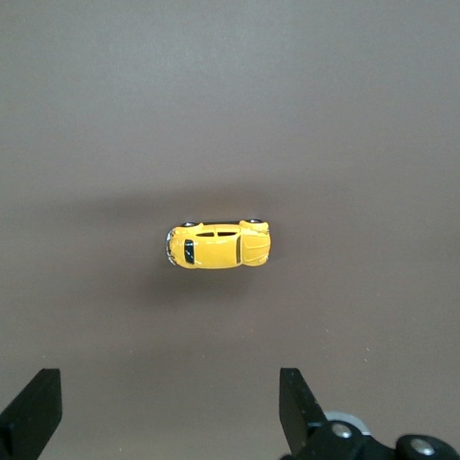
1. How far away along the pointing direction is the yellow beetle car at (209, 244) from the gripper fingertips (mm)? Just the number.
210
2. how much to nudge the hand left or right for the yellow beetle car at (209, 244)
Give it in mm. Just the number. Positive means right.
25
